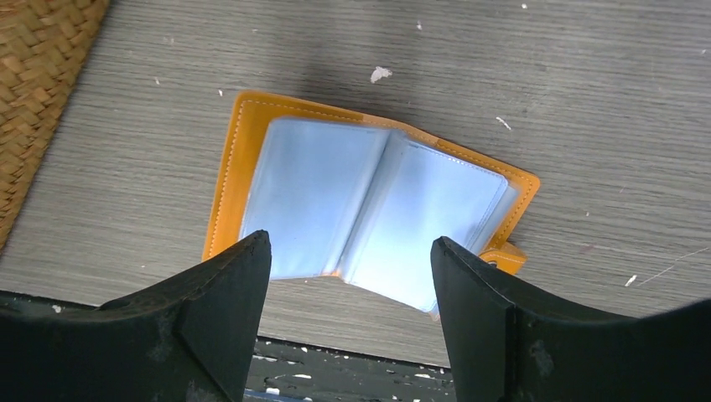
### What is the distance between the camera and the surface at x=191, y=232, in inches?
9.1 inches.

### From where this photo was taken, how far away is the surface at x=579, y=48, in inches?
6.3 inches.

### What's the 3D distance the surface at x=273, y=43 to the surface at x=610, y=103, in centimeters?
16.2 centimeters.

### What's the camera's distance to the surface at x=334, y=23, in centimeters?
16.7 centimeters.

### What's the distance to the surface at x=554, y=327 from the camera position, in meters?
0.058 meters.

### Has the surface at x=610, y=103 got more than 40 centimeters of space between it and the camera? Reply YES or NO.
NO.

